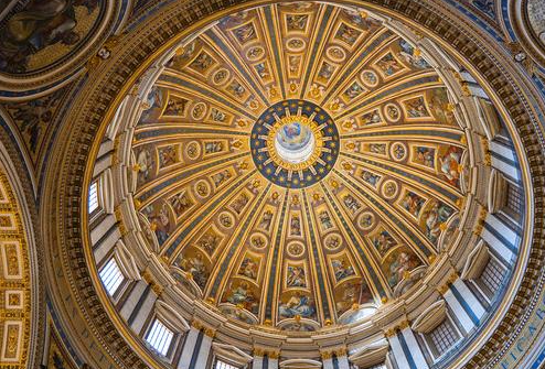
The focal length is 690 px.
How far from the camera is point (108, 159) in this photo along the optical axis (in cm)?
2219

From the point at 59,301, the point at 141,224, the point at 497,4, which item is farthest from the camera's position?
the point at 141,224

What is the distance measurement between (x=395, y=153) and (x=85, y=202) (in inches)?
669

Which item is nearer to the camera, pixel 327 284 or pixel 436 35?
pixel 436 35

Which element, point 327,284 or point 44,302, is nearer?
point 44,302

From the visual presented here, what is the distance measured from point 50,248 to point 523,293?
1274 cm

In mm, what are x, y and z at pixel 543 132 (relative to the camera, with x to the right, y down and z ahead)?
(6766, -1296, 17043)

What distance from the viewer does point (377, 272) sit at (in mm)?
29889

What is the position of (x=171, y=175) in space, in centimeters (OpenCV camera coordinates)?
(-438, -38, 3000)

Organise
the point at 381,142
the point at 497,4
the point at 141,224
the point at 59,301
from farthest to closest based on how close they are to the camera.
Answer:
the point at 381,142
the point at 141,224
the point at 59,301
the point at 497,4

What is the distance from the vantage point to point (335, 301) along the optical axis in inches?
1173

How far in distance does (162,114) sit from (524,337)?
54.4 ft

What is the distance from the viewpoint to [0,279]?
17.1 m

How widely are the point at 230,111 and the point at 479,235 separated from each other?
13387 mm

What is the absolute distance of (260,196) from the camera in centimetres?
3367

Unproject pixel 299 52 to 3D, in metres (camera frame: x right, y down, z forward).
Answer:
(1.19, -5.82, 30.35)

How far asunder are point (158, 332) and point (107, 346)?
163 inches

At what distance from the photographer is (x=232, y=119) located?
1276 inches

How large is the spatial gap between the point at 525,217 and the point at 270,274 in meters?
14.5

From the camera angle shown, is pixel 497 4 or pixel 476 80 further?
pixel 476 80

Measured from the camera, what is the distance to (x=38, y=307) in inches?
681

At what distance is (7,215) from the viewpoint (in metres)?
16.6

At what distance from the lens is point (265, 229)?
3292cm
